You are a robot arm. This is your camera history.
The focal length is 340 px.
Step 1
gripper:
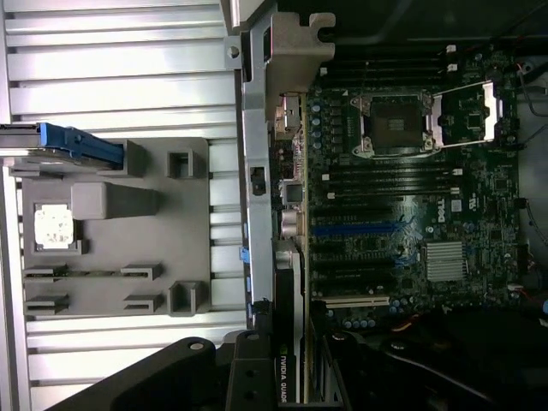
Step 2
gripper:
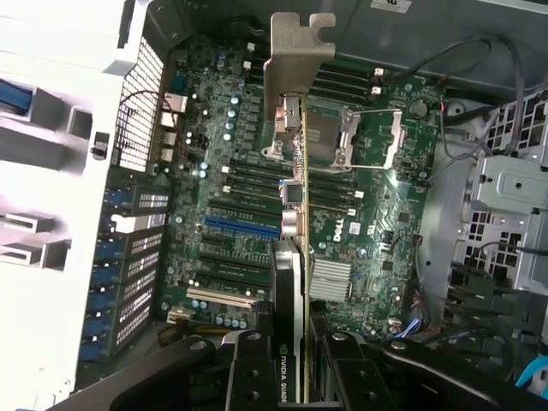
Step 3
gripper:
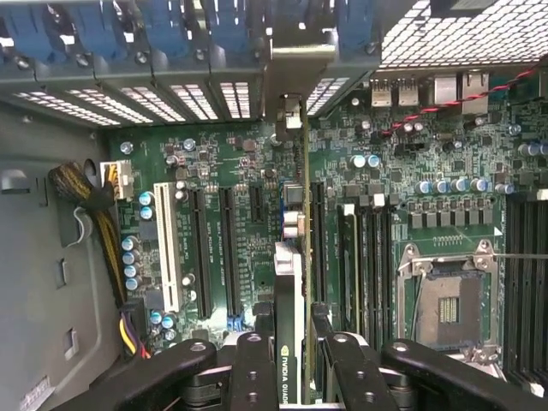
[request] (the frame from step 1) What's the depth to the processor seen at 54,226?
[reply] About 37.9 cm.
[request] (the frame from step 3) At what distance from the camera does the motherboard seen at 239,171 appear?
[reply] About 23.1 cm.
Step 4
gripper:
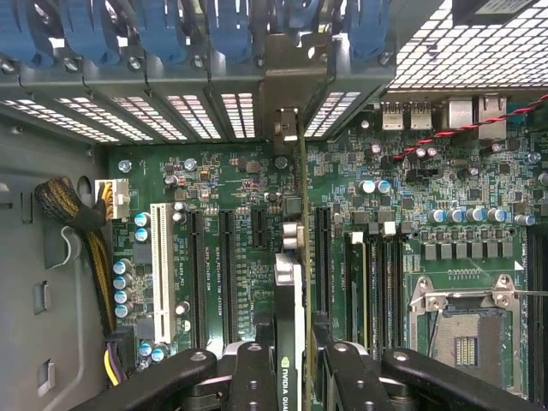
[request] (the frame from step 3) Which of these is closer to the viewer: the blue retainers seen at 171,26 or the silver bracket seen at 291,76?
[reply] The blue retainers.
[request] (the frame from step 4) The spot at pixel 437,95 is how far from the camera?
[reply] About 19.2 cm.
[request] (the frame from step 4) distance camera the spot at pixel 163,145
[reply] About 21.7 cm.
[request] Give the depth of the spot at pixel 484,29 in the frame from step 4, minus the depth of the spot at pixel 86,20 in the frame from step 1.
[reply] -27.4 cm.
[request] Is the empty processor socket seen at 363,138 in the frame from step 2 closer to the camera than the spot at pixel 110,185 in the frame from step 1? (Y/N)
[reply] N.
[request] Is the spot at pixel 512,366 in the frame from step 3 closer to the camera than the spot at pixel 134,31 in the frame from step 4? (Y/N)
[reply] N.
